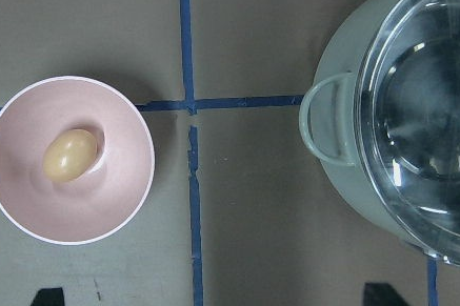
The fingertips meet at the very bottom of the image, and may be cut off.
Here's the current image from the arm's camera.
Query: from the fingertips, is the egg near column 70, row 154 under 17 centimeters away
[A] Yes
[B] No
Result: [B]
